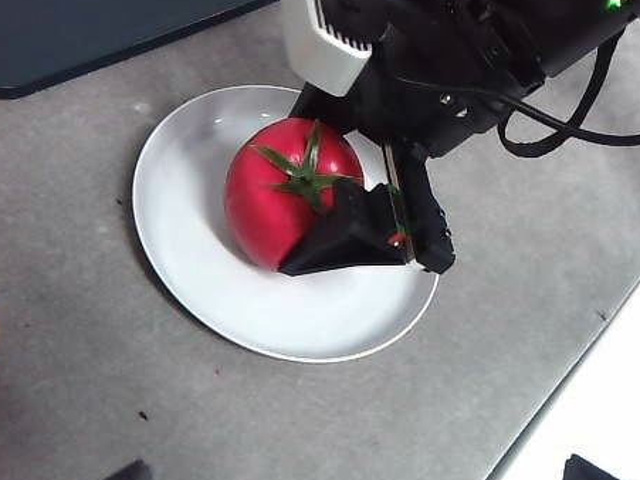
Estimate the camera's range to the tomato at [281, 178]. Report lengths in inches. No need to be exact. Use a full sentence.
The distance from the camera to the tomato at [281, 178] is 13 inches.

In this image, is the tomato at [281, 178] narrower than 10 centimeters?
Yes.

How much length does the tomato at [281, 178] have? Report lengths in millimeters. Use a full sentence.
End to end, the tomato at [281, 178] spans about 77 millimeters.

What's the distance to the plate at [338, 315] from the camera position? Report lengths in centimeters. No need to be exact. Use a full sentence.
Relative to the camera, the plate at [338, 315] sits at a depth of 38 centimeters.

